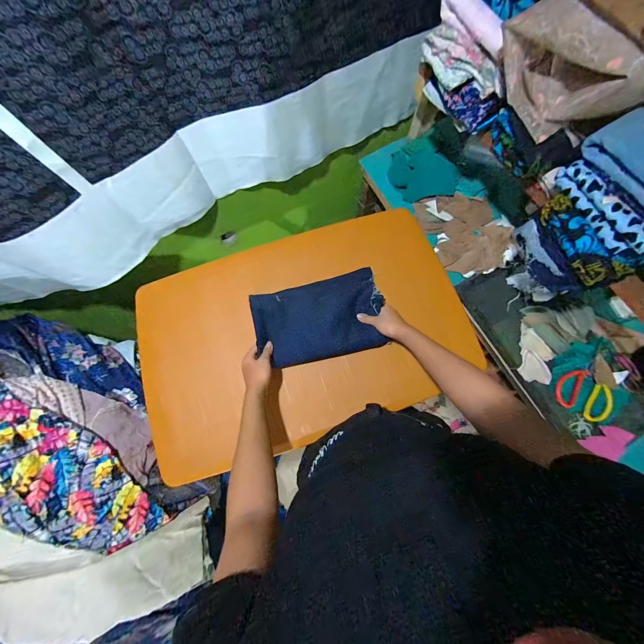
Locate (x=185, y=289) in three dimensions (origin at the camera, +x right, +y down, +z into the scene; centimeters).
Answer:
(-34.1, -8.0, 68.4)

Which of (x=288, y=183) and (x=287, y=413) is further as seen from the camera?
(x=288, y=183)

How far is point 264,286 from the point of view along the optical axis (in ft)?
2.579

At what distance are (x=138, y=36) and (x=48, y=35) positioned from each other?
0.127 m

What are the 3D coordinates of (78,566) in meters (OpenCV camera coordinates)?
(-0.495, 0.497, 0.556)

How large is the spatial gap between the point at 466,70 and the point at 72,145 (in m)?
0.769

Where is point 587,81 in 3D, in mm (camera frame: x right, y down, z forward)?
(396, -358, 408)

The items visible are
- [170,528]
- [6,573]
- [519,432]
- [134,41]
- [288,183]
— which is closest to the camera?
[519,432]

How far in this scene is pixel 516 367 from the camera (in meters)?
0.702

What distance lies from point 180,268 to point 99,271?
0.918ft

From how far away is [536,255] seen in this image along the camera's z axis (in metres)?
0.538

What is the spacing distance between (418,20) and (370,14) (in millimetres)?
137

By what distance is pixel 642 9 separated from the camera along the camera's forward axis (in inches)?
13.74

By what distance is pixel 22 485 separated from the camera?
0.538 metres

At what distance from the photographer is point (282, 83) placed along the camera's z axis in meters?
0.621

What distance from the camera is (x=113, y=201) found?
2.171 feet

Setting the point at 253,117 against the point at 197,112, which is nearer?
the point at 197,112

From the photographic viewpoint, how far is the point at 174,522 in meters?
0.720

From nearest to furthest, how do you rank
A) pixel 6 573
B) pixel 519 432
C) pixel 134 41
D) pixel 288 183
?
1. pixel 519 432
2. pixel 134 41
3. pixel 6 573
4. pixel 288 183

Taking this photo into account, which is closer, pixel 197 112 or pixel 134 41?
pixel 134 41

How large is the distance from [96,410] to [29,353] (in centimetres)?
22.5

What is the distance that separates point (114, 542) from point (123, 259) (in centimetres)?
68.4

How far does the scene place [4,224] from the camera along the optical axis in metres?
0.525
